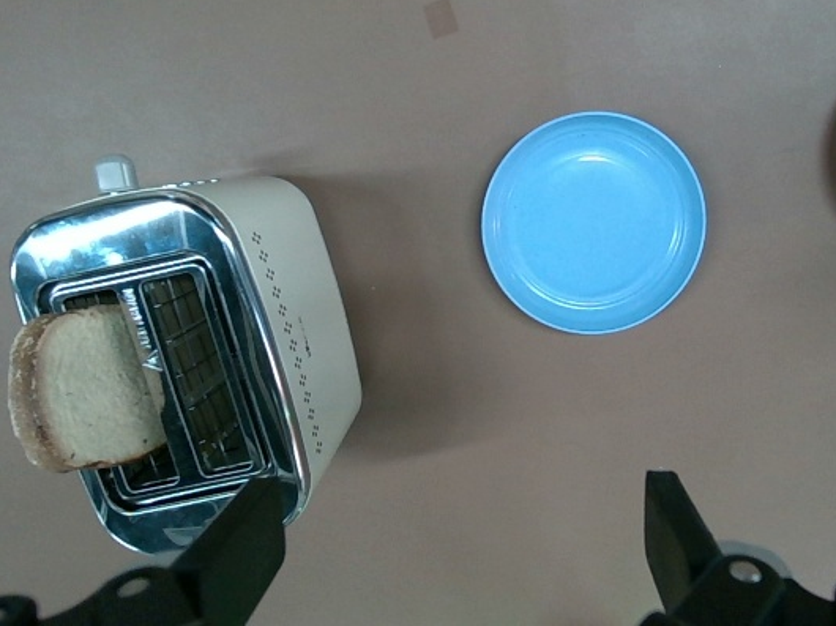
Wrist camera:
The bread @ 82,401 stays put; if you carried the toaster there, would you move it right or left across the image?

left

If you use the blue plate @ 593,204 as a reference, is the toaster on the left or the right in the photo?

left

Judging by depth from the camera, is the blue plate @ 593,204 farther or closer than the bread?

farther

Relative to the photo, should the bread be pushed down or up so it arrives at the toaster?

up

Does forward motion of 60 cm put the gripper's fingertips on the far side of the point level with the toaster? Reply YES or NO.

YES

